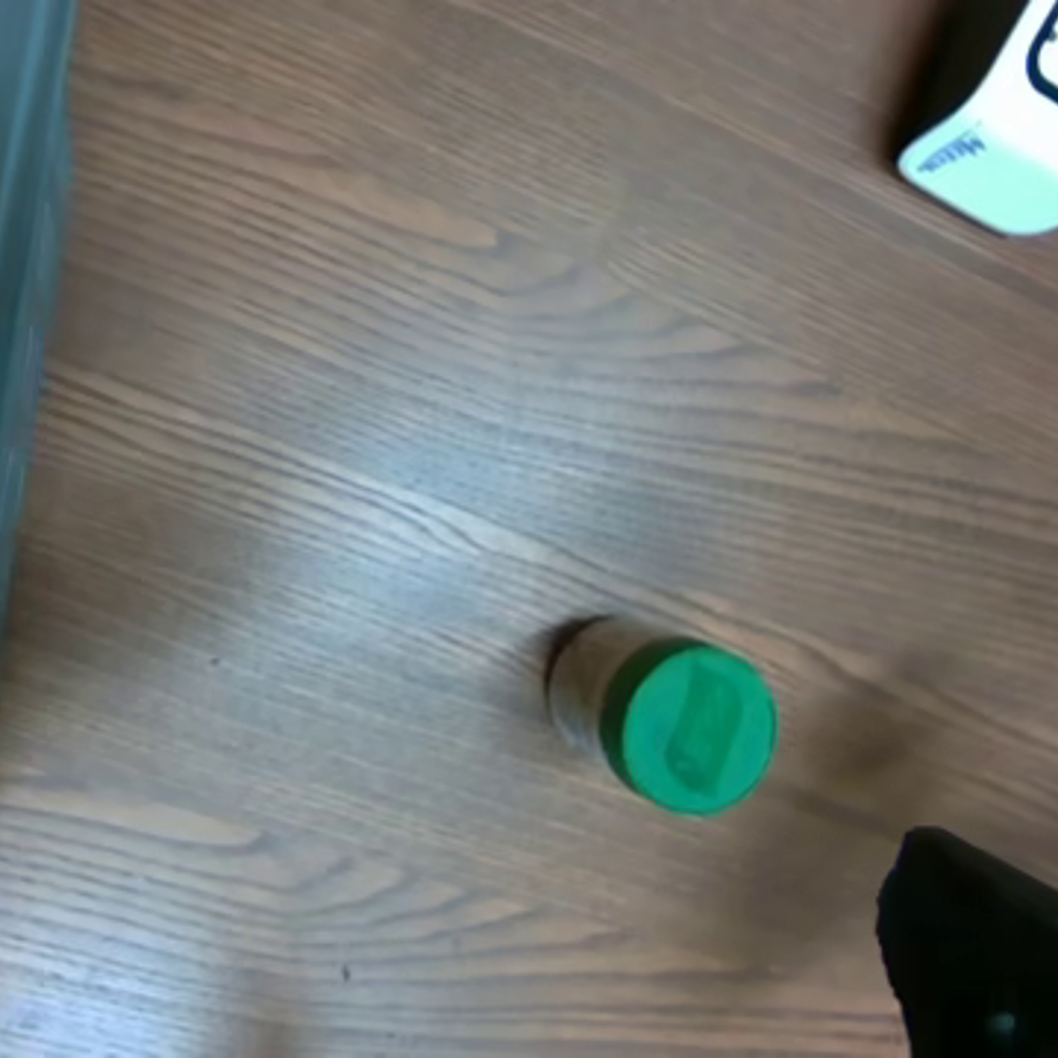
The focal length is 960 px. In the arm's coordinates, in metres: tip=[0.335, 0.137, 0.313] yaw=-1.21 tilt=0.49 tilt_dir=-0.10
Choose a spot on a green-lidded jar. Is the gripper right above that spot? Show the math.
Green-lidded jar: at (665, 709)
Where the gripper would land: (249, 590)
Offset right in the picture ≈ 0.152 m
Offset up in the picture ≈ -0.040 m
Picture right, in the arm's axes = (cos(yaw), sin(yaw)) = (cos(-1.21), sin(-1.21)) = (0.353, -0.936)
Picture up, in the arm's axes = (-sin(yaw), cos(yaw)) = (0.936, 0.353)
Move = offset right * picture right + offset up * picture up = 0.152 * (0.353, -0.936) + (-0.040) * (0.936, 0.353) = (0.016, -0.156) m
Target = tip + move = (0.335, 0.137) + (0.016, -0.156) = (0.351, -0.019) m
Distance to move = sqrt(0.016^2 + (-0.156)^2) = 0.157 m
Lined up (within 0.02 m)? 0.157 >= 0.02, so no
